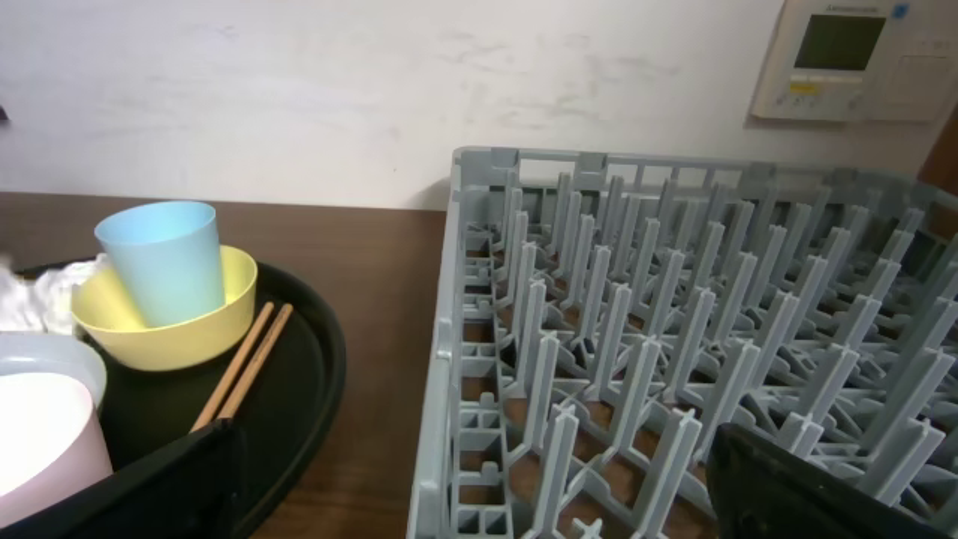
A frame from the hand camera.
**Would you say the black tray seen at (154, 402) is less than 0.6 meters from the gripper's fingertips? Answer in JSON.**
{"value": true}

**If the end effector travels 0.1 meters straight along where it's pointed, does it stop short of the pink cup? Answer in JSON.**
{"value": false}

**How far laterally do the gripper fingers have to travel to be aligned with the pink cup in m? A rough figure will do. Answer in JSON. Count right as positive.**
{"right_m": -0.16}

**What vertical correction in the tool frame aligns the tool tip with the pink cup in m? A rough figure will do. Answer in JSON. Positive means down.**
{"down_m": 0.07}

